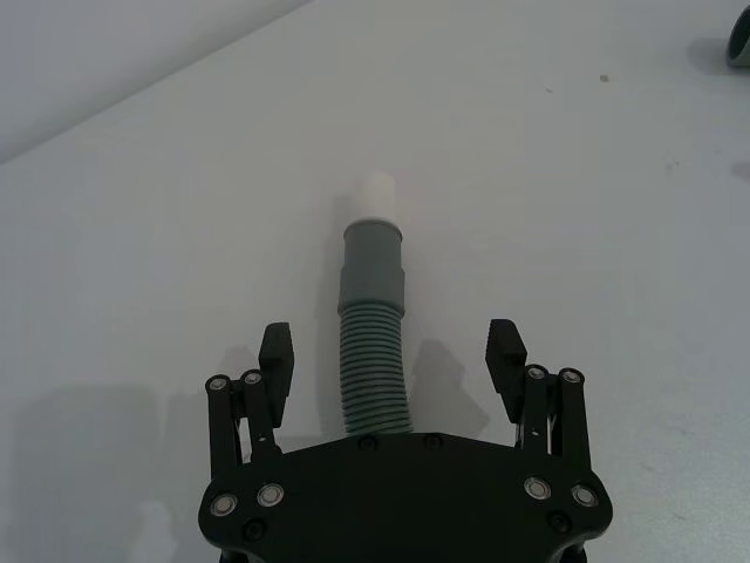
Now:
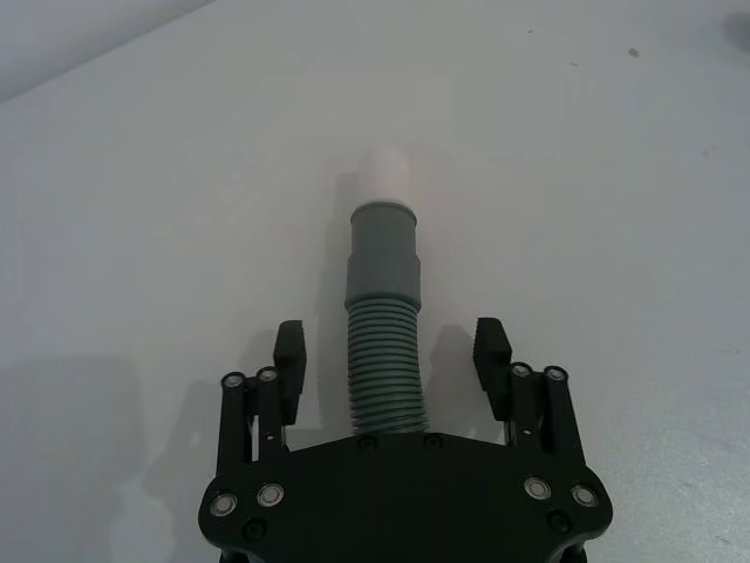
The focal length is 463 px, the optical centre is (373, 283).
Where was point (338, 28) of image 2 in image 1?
[331, 70]
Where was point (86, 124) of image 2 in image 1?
[112, 166]
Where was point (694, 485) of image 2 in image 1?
[660, 473]
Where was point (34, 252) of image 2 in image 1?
[69, 278]
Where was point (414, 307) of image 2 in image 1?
[399, 313]
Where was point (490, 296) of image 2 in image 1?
[470, 305]
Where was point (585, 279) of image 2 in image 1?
[559, 288]
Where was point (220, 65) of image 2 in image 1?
[228, 108]
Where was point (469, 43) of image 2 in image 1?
[451, 77]
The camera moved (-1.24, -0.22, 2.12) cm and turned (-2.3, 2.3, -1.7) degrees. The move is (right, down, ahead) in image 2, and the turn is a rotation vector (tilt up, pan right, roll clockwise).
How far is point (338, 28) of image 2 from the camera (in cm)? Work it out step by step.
In image 1: (331, 70)
Lens distortion: small
Corrected for the turn = (331, 70) rotated by (2.3, -2.3, 1.7) degrees = (318, 45)
Disparity in x = 318 - 338 = -20 px
Pixels from centre = 318 - 373 = -55 px
Depth = (focal length * move right - pixels from centre * move ahead) / disparity = (463 * (-1.24) - (-55) * 2.12) / (-20) = (-574.12 - (-116.6)) / (-20) = -457.52 / (-20) = 22.9 cm
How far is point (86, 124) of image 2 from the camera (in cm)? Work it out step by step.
In image 1: (112, 166)
Lens distortion: small
Corrected for the turn = (112, 166) rotated by (2.3, -2.3, 1.7) degrees = (88, 135)
Disparity in y = 135 - 124 = 11 px
Pixels from centre = 135 - 283 = -148 px
Depth = (focal length * move down - pixels from centre * move ahead) / disparity = (463 * (-0.22) - (-148) * 2.12) / 11 = (-101.86 - (-313.76)) / 11 = 211.9 / 11 = 19.3 cm
